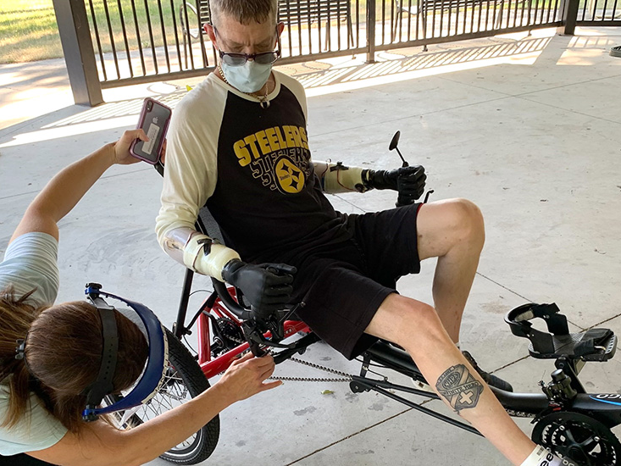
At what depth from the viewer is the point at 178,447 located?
1.99m

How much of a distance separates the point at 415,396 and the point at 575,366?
2.17 ft

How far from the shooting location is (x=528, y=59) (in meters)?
6.97

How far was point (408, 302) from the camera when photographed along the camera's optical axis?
157 cm

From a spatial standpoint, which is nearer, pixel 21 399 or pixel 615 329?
pixel 21 399

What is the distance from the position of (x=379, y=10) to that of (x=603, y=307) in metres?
9.47

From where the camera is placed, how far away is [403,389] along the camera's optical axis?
5.72ft

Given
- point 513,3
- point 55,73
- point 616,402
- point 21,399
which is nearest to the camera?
point 21,399

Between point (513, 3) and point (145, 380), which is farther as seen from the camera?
point (513, 3)

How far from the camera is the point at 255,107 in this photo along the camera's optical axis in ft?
6.04

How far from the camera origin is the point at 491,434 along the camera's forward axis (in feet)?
4.84

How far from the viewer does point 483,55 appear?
731 centimetres

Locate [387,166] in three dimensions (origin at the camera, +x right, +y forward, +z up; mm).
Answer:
(497, 4035, 428)

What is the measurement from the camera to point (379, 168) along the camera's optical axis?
401 centimetres

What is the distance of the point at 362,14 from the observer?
1058 cm

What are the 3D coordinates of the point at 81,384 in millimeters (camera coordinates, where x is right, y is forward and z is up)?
(-429, 1191, -284)

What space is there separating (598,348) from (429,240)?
54 cm

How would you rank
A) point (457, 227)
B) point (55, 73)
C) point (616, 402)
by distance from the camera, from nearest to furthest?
point (616, 402), point (457, 227), point (55, 73)

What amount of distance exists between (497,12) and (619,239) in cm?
804

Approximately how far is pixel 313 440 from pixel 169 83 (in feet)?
17.4

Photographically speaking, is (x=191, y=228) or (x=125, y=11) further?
(x=125, y=11)

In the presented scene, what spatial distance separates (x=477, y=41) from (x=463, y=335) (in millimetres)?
6562

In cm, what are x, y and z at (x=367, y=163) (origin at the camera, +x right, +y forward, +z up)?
(37, 411, 45)
